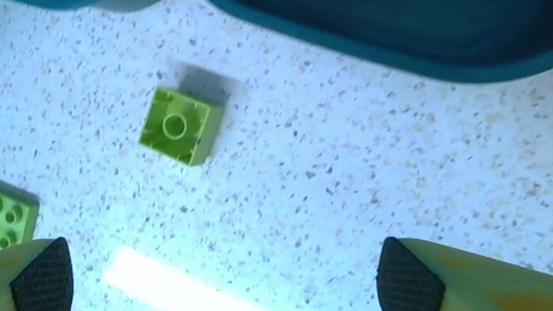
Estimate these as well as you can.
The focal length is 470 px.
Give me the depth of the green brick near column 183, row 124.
The depth is 237 millimetres.
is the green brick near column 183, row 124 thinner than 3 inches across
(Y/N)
Y.
